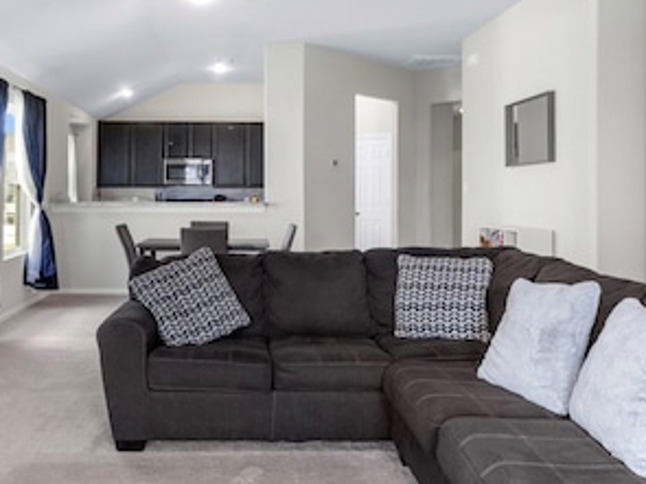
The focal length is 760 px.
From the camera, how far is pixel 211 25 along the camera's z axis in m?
7.17

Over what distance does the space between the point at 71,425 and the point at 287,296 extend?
49.2 inches

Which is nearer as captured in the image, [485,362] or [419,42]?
[485,362]

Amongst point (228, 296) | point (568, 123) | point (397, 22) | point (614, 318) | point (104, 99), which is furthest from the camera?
point (104, 99)

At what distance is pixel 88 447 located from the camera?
3296mm

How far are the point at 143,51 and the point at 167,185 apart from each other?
2.84 m

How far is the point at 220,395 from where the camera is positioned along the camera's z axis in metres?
3.29

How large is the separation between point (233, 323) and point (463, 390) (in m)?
1.33

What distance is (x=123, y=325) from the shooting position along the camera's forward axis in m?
3.28

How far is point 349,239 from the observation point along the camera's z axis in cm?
861

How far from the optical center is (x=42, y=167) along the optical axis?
299 inches

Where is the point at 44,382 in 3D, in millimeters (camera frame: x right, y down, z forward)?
(-1685, 849, 4446)

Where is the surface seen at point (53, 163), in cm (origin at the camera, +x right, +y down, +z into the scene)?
(-301, -88, 831)

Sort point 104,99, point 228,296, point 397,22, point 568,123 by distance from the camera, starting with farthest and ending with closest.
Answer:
1. point 104,99
2. point 397,22
3. point 568,123
4. point 228,296

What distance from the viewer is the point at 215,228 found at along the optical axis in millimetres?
5960

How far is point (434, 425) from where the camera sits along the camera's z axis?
2.49 meters

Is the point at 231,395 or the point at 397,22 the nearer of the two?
the point at 231,395

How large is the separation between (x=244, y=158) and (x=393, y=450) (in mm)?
7607

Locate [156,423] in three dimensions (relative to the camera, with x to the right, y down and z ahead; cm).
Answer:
(-73, 80, 327)

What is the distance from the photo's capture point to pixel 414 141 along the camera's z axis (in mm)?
9678

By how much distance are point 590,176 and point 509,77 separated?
6.34 ft

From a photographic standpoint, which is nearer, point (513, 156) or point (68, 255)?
point (513, 156)

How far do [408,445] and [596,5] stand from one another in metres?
3.12
